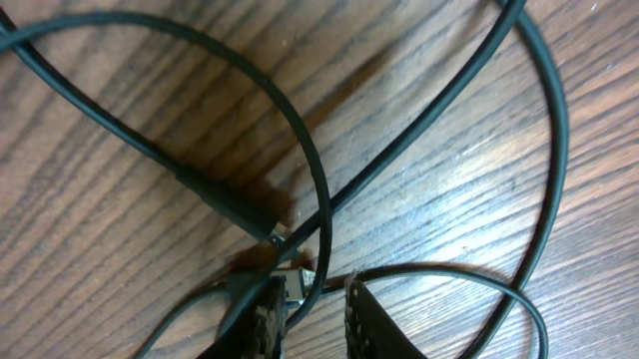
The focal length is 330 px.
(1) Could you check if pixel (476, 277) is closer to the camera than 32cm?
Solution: yep
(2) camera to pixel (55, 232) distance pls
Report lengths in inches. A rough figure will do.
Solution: Pixel (55, 232) sits about 5in away.
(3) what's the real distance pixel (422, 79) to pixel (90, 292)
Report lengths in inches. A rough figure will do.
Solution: I get 6in.
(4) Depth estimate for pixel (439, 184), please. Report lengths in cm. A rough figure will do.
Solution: That's 12cm.
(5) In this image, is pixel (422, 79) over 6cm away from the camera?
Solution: yep
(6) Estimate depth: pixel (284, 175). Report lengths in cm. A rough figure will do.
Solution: I'd estimate 11cm.
